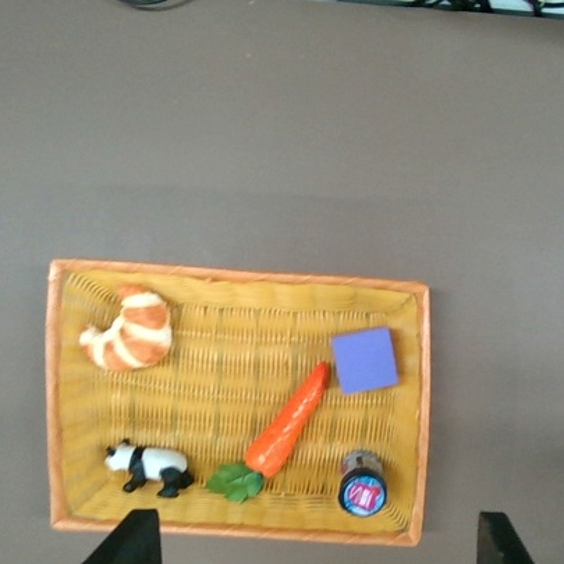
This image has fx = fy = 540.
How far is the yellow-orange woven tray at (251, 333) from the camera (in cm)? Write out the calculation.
True size ≈ 39.7 cm
Opposite edges: (47, 393), (428, 411)
Size in the image = √((428 - 47)² + (411 - 393)²) = 381 px
Distance = focal length · true size / size in the image = 540 · 39.7 / 381 = 56.3 cm
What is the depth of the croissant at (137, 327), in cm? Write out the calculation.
True size ≈ 9.7 cm
Opposite edges: (103, 368), (161, 299)
Size in the image = √((161 - 103)² + (368 - 299)²) = 90 px
Distance = focal length · true size / size in the image = 540 · 9.7 / 90 = 58.2 cm
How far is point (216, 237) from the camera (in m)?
0.618
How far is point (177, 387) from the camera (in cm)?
62.0
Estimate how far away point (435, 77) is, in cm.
62.0
